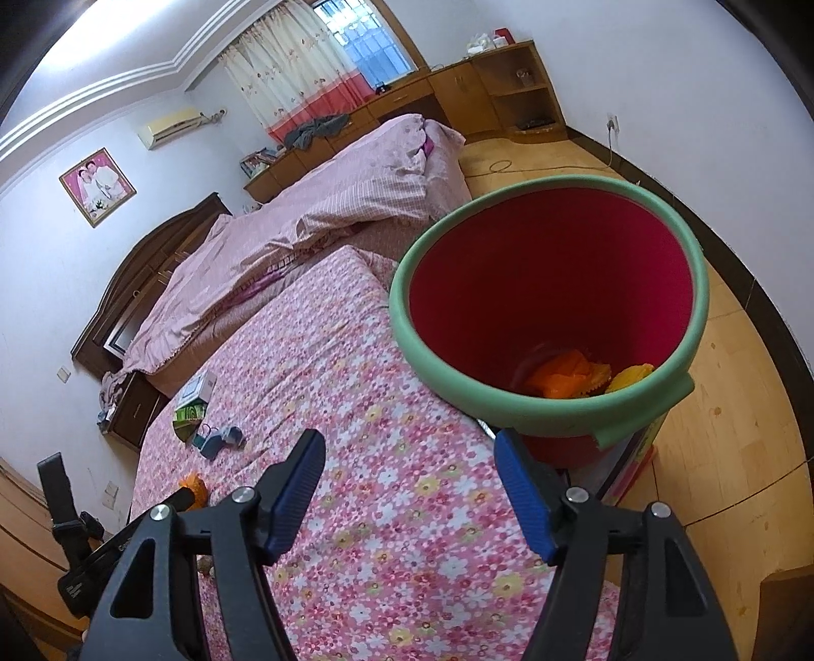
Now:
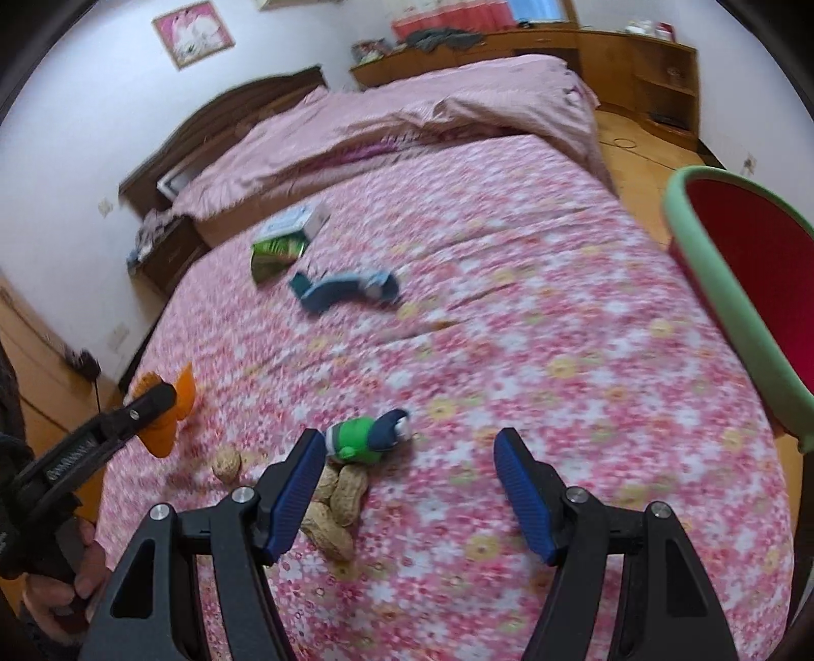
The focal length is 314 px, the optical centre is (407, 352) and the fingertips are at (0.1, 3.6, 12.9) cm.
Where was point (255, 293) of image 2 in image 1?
[184, 449]
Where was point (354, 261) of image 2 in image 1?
[227, 416]
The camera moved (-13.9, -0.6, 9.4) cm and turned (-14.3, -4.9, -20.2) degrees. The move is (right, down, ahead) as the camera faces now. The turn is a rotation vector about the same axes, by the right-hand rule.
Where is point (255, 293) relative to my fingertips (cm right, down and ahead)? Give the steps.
Same point in image 1: (184, 449)
Lens distortion: too large to triangulate
Depth ≈ 27.4 cm
Right of the camera ≈ -14.7 cm
Down from the camera ≈ -5.8 cm
From the fingertips = (right, down, depth) − fingertips = (-14.7, -5.8, 27.4) − (0.1, 3.6, 12.9) = (-14.8, -9.4, 14.5) cm
Would closing now pinch that exact spot? no
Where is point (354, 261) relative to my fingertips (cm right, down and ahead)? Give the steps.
Same point in image 1: (227, 416)
Lens distortion: too large to triangulate
Depth ≈ 24.0 cm
Right of the camera ≈ -4.2 cm
Down from the camera ≈ -7.3 cm
From the fingertips = (right, down, depth) − fingertips = (-4.2, -7.3, 24.0) − (0.1, 3.6, 12.9) = (-4.3, -10.9, 11.1) cm
Would closing now pinch that exact spot? no
